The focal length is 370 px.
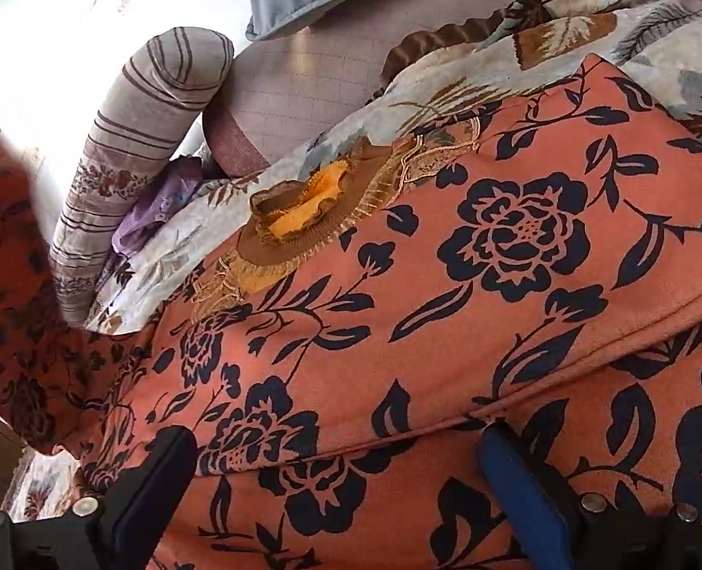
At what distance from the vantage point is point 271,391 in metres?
0.16

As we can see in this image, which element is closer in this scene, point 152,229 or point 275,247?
point 275,247

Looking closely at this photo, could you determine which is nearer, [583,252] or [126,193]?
[583,252]

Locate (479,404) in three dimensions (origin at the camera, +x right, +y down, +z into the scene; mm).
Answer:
(38, 34, 100)

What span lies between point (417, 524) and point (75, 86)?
45.25 inches

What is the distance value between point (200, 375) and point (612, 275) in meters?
0.22

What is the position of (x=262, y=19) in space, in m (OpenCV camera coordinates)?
(-0.104, -0.336, 0.368)

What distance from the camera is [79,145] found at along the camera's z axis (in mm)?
822

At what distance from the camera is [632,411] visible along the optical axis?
0.247 feet

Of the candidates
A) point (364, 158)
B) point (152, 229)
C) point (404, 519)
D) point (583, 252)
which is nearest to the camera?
point (404, 519)

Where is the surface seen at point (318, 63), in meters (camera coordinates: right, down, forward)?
(-0.040, -0.306, 0.445)

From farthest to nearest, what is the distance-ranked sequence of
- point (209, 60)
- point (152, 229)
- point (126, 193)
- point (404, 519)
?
point (152, 229) → point (126, 193) → point (209, 60) → point (404, 519)

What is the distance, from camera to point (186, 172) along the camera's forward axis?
57.1cm

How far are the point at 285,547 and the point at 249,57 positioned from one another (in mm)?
591

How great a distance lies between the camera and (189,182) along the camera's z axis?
0.57 m

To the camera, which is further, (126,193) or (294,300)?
(126,193)

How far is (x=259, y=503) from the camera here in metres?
0.13

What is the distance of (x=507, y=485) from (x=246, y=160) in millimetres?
569

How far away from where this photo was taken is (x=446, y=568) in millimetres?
76

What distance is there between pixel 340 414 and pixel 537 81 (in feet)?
0.97

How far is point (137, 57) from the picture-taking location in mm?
361

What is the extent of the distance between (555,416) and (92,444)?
0.34 meters

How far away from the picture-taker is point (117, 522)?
5.8 cm
